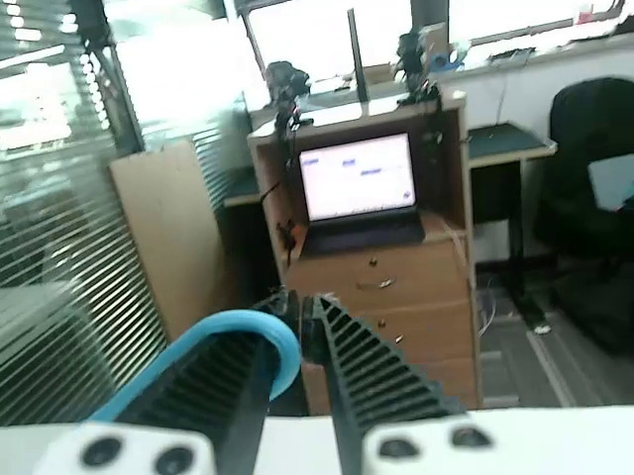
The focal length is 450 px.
Which is at less depth: the spot at pixel x=214, y=352 or the laptop at pixel x=360, y=183? Answer: the spot at pixel x=214, y=352
At what distance from the camera does the spot at pixel x=106, y=57 appear, in feet? Answer: 3.7ft
how far between the spot at pixel x=247, y=240 and the laptop at pixel x=360, y=183
Measure in feet. Answer: 2.0ft
How far off is the spot at pixel x=168, y=170 from the spot at pixel x=501, y=27, in feet? Answer: 4.9ft
Find the distance between the spot at pixel x=576, y=56 and the camera. Measure in feet. Answer: 5.7ft
Please tell me the depth of the spot at pixel x=340, y=73 as seen from the camera. Measure in feet. Answer: 6.6ft
I'd like the distance from the camera to the spot at pixel x=247, y=240. Measure in feet. Answer: 5.6ft
Measure the straight-line distance from the spot at pixel x=576, y=56 to the spot at pixel x=340, y=73. Measure in feet. Answer: 3.1ft
